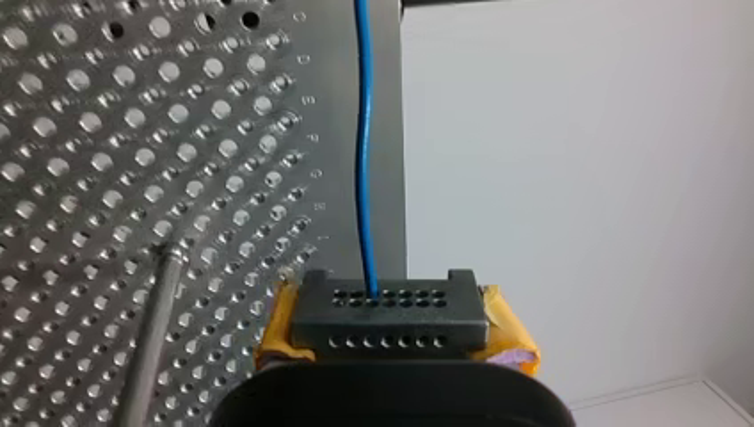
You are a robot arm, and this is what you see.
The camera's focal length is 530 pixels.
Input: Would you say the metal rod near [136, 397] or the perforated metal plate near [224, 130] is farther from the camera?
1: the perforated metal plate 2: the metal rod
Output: 1
